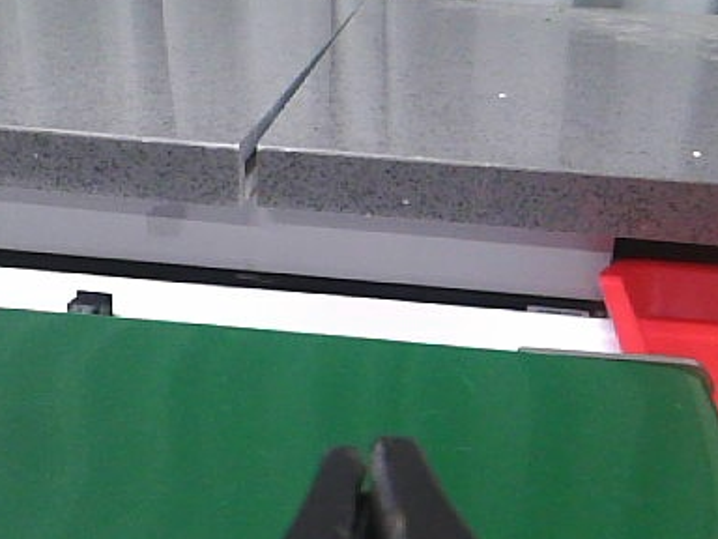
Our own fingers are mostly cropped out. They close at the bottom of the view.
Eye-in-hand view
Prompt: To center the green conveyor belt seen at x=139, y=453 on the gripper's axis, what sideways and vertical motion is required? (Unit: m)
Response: Left: 0.079 m, down: 0.099 m

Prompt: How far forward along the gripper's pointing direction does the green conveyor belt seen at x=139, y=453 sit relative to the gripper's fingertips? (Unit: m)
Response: 0.172 m

